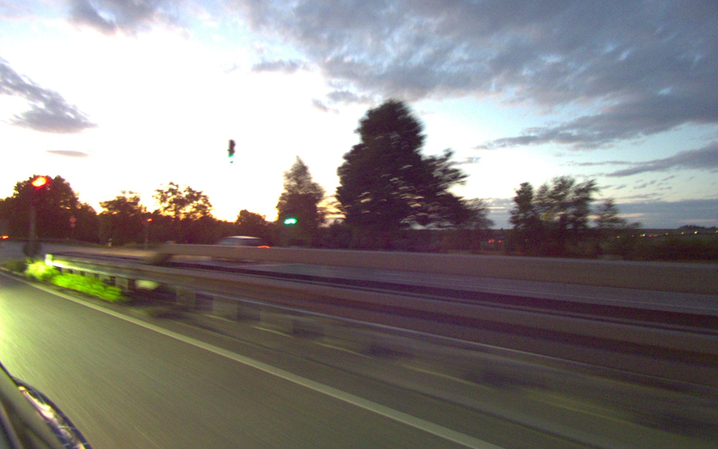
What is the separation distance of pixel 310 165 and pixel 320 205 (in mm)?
3983

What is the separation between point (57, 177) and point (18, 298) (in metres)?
83.8

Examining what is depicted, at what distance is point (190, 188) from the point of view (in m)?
70.3

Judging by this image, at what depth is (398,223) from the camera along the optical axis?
991 inches

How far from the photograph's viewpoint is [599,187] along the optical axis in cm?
6524

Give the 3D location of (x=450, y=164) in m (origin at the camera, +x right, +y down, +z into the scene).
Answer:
(6.98, -4.46, 29.11)

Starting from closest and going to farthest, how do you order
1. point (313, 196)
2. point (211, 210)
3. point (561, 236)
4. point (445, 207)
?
point (445, 207)
point (313, 196)
point (561, 236)
point (211, 210)

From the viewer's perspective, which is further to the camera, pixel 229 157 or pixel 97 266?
pixel 229 157

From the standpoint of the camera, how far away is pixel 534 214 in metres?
68.6

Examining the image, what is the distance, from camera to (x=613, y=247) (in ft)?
209

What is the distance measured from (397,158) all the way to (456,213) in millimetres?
5571

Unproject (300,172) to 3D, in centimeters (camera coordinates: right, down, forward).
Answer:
(-466, -409, 3045)

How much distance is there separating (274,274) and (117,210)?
40695 mm

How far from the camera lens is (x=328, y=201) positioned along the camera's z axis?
31.2 metres

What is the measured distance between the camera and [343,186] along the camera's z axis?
26665 mm

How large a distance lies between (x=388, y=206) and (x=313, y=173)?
26.2 ft

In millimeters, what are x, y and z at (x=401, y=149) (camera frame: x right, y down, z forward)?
(3086, -5341, 28059)

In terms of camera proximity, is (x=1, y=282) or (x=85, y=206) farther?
(x=85, y=206)

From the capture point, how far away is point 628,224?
217 feet

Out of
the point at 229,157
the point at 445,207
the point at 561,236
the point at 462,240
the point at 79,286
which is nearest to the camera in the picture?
the point at 79,286

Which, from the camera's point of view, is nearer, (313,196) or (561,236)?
(313,196)

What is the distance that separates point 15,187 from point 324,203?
76823 millimetres

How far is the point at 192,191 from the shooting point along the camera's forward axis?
6879 cm
